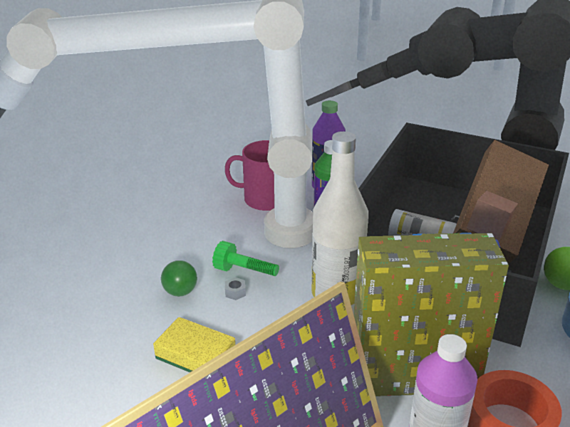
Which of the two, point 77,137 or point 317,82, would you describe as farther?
point 317,82

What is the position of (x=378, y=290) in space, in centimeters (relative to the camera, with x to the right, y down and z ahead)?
(11.0, 9.1, 78.3)

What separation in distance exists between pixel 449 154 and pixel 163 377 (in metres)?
0.698

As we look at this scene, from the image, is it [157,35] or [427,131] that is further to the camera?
[427,131]

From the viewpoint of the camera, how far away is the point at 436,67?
48.44 inches

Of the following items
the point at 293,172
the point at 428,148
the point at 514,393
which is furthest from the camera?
the point at 428,148

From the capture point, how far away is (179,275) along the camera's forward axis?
102.1 cm

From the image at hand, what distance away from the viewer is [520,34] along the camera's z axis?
1148 mm

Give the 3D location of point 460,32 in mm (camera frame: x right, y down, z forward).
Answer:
(310, -320, 1179)

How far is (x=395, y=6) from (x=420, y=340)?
1780 mm

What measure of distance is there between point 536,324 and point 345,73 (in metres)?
1.019

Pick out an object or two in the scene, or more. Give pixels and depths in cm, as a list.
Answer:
- cube [491,215]: 100.4 cm
- box [510,183]: 110.8 cm
- bolt [230,258]: 108.9 cm

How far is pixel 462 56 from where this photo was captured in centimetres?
119.9

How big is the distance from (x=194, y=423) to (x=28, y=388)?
1.140 ft

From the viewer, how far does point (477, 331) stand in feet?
2.709

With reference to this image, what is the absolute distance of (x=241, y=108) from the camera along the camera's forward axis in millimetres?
1645

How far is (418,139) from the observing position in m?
1.300

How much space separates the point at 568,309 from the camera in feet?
3.189
